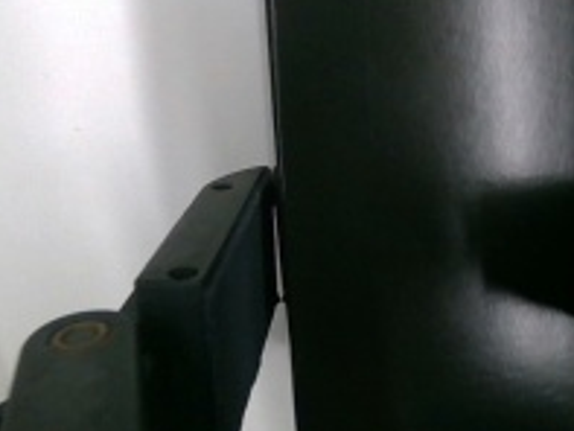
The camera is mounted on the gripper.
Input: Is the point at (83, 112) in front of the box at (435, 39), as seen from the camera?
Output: Nope.
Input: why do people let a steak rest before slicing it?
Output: resting helps the meat hold onto more of its juices when you cut it.
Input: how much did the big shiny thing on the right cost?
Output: can't tell from the photo
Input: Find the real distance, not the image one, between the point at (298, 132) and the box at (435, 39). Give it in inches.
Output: 0.8 inches.
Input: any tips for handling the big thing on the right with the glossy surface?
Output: grip it gently with soft, clean pads so the shiny finish doesn't get scratched or smudged.
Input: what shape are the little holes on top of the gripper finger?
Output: round
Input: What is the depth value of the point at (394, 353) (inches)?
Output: 3.1 inches.
